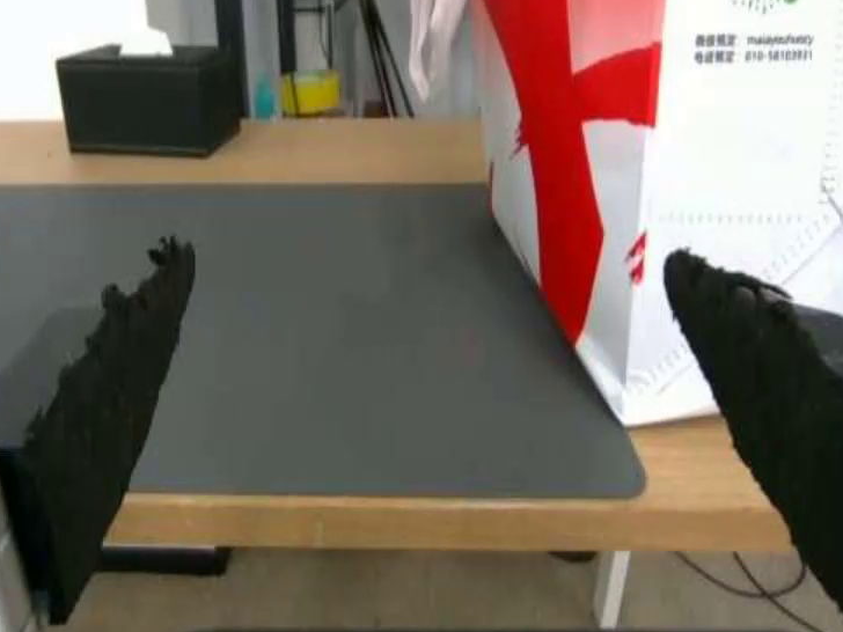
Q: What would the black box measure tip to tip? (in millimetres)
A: About 230 millimetres.
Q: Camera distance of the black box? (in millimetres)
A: About 728 millimetres.
